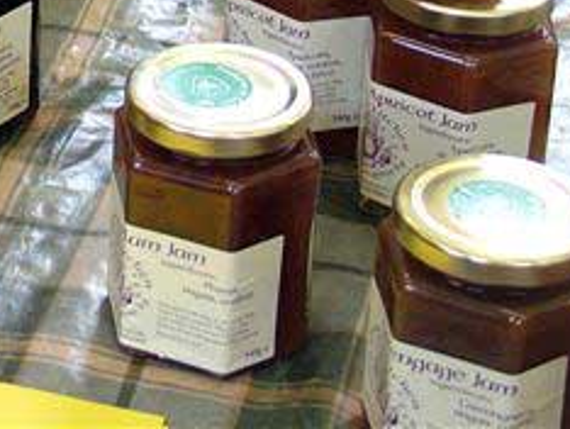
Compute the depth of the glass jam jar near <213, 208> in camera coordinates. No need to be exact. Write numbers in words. One hundred eleven centimetres.
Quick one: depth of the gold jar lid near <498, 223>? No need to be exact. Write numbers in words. One hundred seven centimetres.
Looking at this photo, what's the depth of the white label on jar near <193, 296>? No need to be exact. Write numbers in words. One hundred thirteen centimetres.
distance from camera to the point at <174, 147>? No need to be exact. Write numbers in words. One hundred eleven centimetres.
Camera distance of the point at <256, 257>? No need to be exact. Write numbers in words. One hundred twelve centimetres.
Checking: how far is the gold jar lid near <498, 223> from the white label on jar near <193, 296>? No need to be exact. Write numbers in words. Eleven centimetres.
